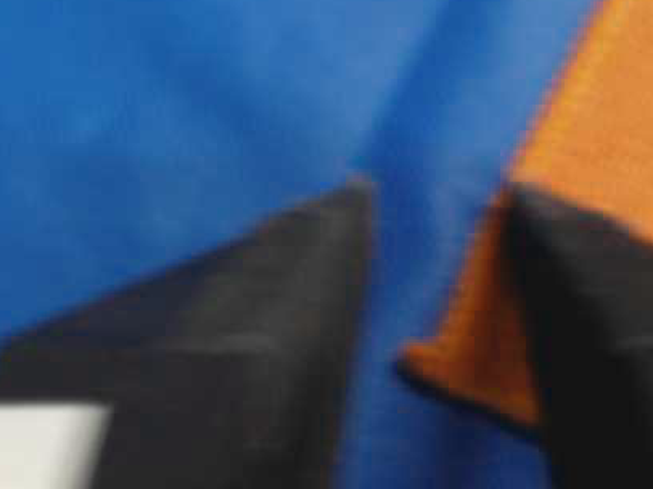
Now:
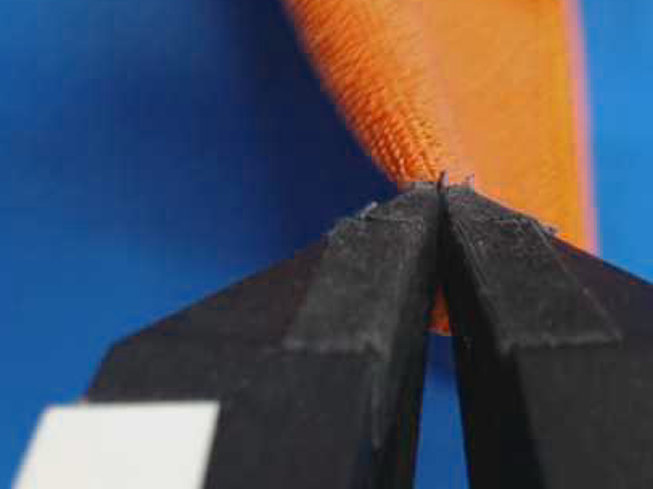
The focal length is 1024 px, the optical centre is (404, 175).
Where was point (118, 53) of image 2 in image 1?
out of view
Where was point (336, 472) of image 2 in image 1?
on the gripper
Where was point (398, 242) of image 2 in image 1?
on the gripper
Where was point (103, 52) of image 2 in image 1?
out of view
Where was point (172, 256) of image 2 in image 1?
out of view
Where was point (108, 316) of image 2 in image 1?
out of view
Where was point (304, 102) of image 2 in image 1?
out of view
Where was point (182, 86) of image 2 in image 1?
out of view
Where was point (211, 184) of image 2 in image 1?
out of view
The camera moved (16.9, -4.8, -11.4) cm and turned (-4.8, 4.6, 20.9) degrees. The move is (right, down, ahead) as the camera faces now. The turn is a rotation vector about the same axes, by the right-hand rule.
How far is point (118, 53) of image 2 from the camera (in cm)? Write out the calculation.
Same point in image 1: out of view, so can't triangulate
Depth by eye ≈ 30.3 cm
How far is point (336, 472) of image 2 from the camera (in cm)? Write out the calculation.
Same point in image 1: it moves with the camera, so can't triangulate
Depth by eye ≈ 6.7 cm
